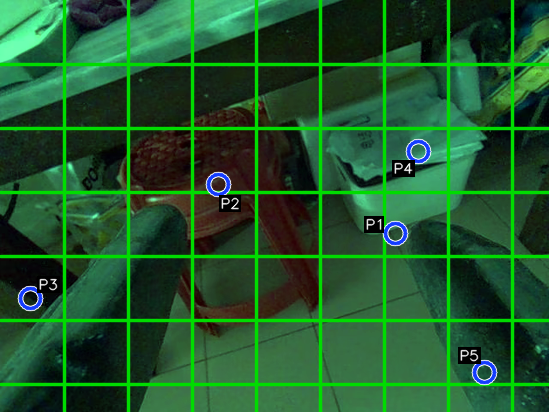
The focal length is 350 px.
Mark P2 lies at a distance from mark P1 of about 57.9 cm.
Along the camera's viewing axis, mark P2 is 59.5 cm out.
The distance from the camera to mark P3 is 59.2 cm.
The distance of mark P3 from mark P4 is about 82.2 cm.
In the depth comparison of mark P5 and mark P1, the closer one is mark P5.
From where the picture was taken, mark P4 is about 80.0 cm away.
